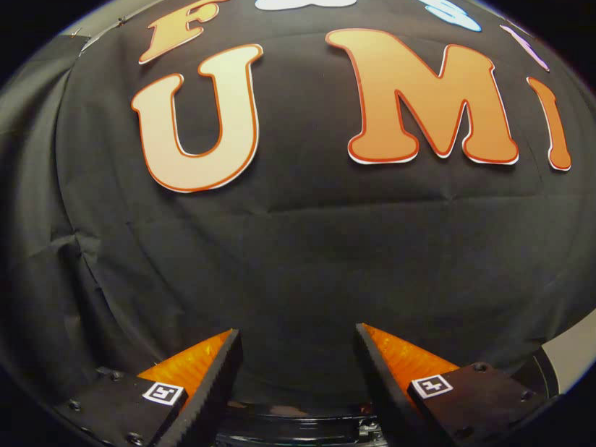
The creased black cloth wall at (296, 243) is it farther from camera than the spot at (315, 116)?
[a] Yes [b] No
a
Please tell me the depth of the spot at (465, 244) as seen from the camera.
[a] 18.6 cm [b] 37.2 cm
b
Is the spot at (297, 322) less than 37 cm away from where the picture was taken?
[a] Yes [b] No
b
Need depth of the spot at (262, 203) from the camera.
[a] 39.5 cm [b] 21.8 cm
a
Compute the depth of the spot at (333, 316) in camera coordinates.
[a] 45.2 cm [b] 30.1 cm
a
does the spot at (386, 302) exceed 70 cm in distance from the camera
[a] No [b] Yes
a
